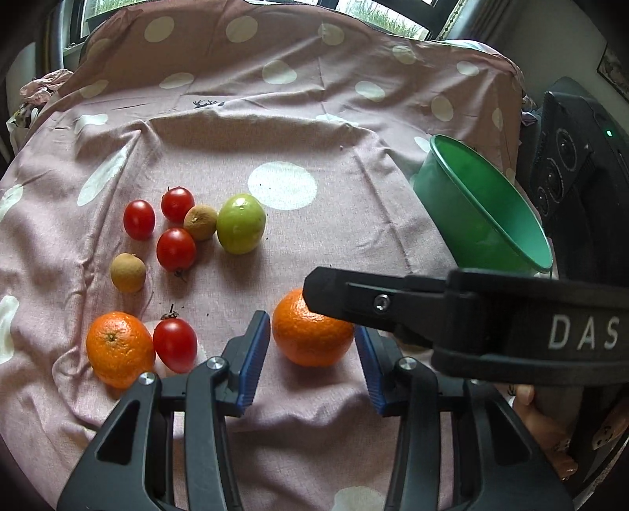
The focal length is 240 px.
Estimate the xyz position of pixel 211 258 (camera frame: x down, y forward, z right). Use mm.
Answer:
(0, 160, -74)

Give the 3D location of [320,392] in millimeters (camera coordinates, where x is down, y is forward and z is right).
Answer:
(68, 109, 3)

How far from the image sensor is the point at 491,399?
51 millimetres

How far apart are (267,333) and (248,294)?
0.051m

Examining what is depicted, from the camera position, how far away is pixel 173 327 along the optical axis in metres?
0.106

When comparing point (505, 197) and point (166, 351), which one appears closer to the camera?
point (166, 351)

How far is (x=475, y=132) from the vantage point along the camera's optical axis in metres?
0.444

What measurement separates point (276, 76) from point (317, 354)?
444 millimetres

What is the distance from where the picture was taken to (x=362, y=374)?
0.136 meters

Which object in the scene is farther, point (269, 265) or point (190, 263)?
point (269, 265)

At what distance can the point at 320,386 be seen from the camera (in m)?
0.127

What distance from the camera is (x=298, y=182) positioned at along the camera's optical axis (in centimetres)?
22.7

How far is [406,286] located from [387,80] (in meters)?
0.563

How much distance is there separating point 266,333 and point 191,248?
0.256 ft

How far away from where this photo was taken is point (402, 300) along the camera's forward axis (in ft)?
0.203

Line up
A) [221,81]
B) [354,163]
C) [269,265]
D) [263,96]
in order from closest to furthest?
[269,265] → [354,163] → [263,96] → [221,81]

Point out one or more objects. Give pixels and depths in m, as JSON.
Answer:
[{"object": "pink dotted cloth", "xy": [314, 148], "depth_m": 0.253}, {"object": "tilted green bowl", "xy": [484, 212], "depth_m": 0.151}, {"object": "orange", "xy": [312, 338], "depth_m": 0.109}]

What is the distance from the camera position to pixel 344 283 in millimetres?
83
